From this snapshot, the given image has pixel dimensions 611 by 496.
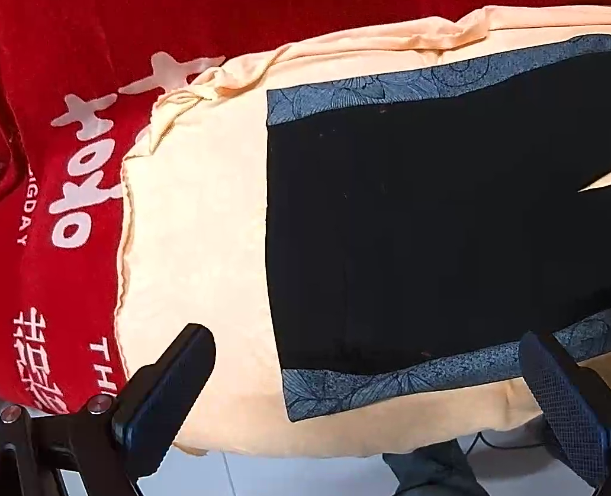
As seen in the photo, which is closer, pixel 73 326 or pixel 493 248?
pixel 493 248

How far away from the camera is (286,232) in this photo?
0.373 meters

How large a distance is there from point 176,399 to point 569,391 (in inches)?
4.10

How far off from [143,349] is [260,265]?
19.0 cm

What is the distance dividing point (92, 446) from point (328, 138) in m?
0.372

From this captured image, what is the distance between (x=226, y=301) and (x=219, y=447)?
178 mm

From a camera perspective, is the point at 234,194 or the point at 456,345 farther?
the point at 234,194

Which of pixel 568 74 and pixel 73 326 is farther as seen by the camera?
pixel 73 326

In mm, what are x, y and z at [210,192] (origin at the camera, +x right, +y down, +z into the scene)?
(-115, -64, 422)

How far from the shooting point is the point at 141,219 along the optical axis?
44.7 cm

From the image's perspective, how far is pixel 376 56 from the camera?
0.420 m

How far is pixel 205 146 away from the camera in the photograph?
1.465ft

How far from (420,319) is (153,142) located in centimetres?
42.6

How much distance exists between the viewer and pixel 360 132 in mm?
380

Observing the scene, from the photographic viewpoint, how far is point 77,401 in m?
0.455

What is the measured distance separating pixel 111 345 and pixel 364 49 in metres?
0.518

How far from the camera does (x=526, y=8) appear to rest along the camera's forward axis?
352mm

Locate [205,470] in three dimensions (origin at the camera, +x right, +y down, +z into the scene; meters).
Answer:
(-0.326, 0.672, 0.929)

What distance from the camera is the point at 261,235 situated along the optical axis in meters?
0.384

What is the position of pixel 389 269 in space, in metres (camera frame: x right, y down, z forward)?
(0.077, 0.020, 0.333)

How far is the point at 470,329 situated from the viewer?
29.7 centimetres
